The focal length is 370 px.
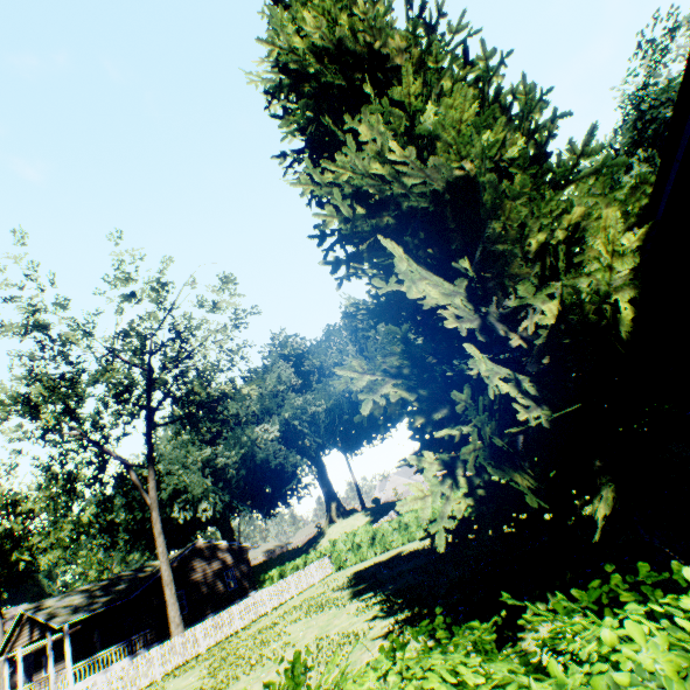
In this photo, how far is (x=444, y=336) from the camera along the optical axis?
399 inches

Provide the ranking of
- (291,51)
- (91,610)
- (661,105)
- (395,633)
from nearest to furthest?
(395,633), (291,51), (91,610), (661,105)

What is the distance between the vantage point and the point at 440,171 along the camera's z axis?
7.56 m

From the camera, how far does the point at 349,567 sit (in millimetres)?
28351

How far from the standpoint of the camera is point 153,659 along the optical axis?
57.8ft

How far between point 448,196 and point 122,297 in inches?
792

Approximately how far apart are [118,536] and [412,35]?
54011 millimetres

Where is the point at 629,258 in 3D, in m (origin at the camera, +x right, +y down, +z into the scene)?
(3.37, -1.02, 4.52)

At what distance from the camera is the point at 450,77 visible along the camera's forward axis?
32.2 feet

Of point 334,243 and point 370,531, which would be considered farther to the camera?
point 370,531

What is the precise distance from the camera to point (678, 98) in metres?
3.02

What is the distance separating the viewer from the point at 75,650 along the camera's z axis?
30709mm

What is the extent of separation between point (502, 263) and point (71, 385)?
2399 centimetres

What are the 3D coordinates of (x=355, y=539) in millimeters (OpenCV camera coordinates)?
(806, 15013, 28563)

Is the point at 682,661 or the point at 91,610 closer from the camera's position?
the point at 682,661

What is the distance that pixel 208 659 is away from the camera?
680 inches

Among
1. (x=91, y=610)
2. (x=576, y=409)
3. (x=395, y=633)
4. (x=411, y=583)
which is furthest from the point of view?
(x=91, y=610)

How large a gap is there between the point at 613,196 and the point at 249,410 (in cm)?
4931

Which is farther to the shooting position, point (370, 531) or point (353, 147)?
point (370, 531)

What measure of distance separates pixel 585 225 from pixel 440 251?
271 cm

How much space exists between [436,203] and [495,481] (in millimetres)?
5412

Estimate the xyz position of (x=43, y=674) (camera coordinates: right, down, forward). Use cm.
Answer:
(-2741, 2997, 3293)

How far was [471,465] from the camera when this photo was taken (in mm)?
5026
